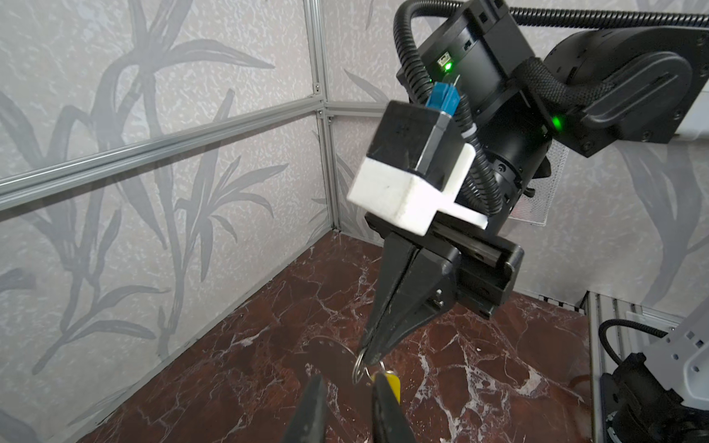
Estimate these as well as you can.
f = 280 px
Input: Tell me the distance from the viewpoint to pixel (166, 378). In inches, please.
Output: 21.2 in
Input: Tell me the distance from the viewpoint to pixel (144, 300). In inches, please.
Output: 21.4 in
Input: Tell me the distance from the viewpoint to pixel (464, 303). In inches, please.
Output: 8.1 in
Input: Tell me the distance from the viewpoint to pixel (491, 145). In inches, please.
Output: 8.0 in
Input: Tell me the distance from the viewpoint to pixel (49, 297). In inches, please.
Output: 16.8 in
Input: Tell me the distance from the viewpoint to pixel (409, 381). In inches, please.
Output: 20.1 in
